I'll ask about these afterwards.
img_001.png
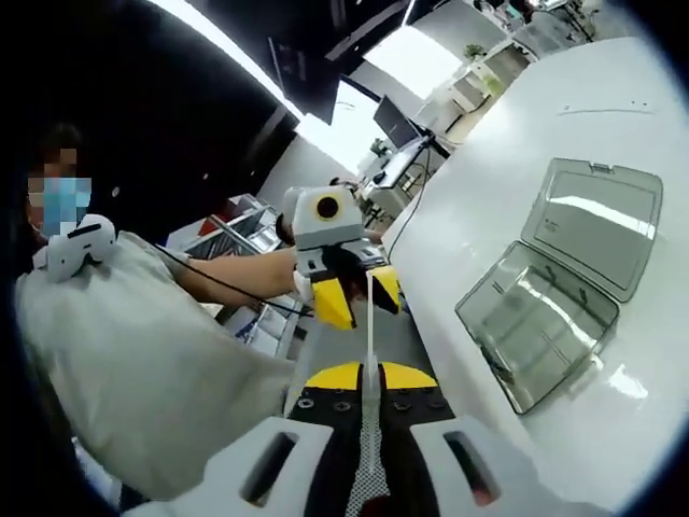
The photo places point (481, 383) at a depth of 0.20 metres.
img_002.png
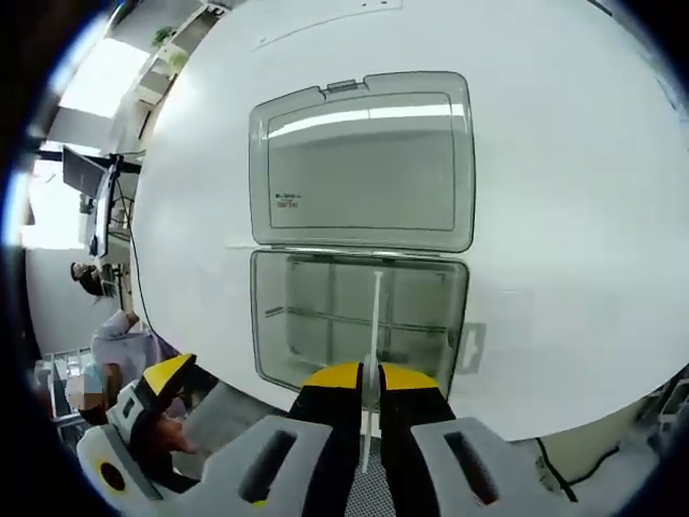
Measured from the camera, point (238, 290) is 0.24 metres away.
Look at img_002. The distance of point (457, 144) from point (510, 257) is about 0.10 metres.
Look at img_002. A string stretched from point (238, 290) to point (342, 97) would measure 0.23 metres.
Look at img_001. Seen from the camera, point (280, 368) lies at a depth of 0.29 metres.
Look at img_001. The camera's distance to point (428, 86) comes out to 3.49 metres.
